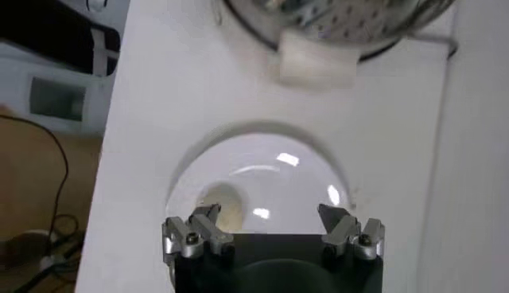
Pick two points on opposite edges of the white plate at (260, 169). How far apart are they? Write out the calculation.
Physical size ≈ 27.5 cm
Edges: (179, 179), (344, 186)
Apparent size = √((344 - 179)² + (186 - 179)²) = 165 px
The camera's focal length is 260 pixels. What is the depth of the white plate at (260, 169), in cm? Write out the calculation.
Distance = focal length × physical size / apparent size = 260 × 27.5 / 165 = 43.3 cm
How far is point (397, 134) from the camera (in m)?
0.480
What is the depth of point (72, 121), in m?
0.883
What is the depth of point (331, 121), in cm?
46.4
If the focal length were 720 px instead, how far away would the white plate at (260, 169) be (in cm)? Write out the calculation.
Distance = focal length × physical size / apparent size = 720 × 27.5 / 165 = 120.0 cm
